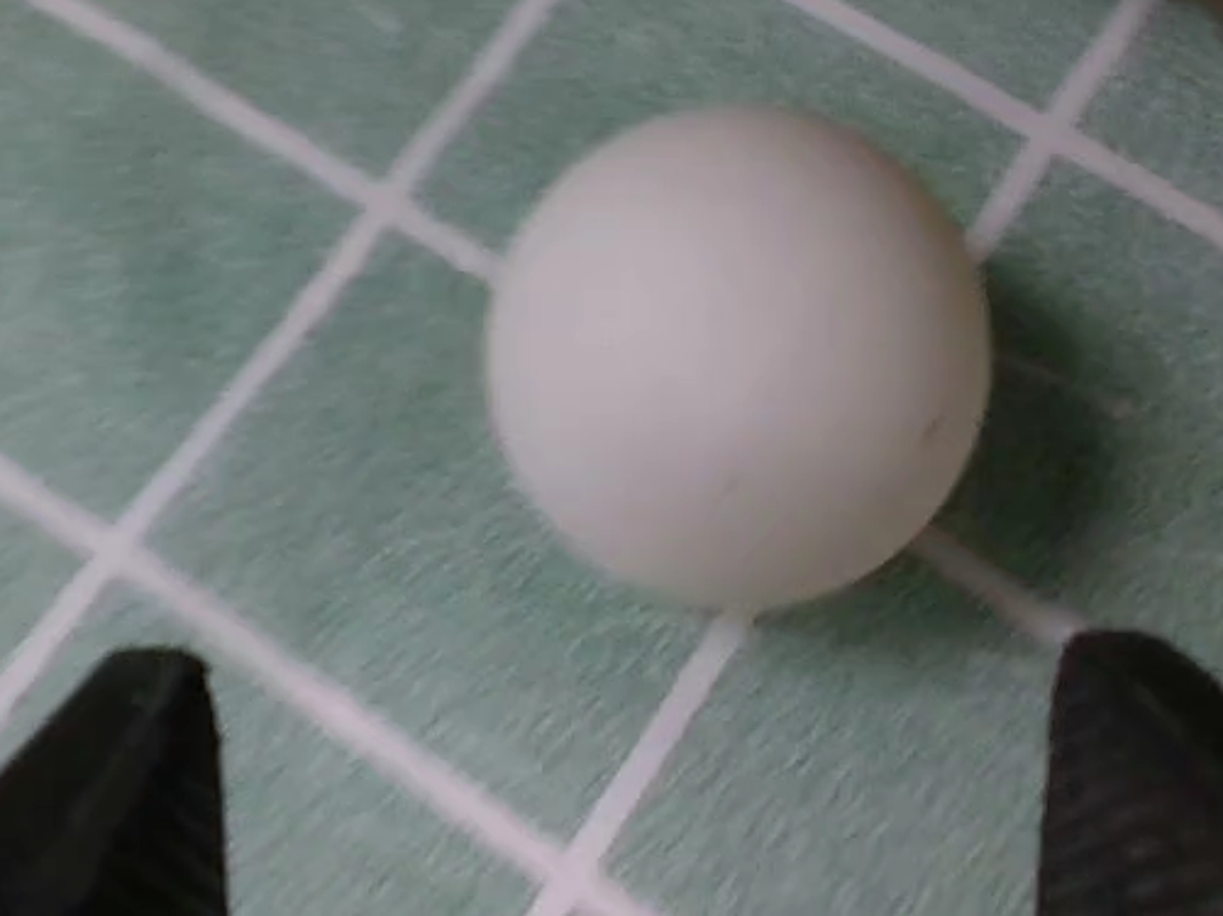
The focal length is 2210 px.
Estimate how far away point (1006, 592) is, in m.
0.20
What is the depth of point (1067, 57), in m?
0.23
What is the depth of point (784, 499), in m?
0.17
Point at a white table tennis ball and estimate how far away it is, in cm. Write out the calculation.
Position in the image: (735, 355)
Endpoints: (559, 535), (913, 181)
Size in the image = √((913 − 559)² + (535 − 181)²) = 501 px
Real size ≈ 4.2 cm
Depth = focal length × real size ÷ size in the image = 2210 × 4.2 ÷ 501 = 18.5 cm
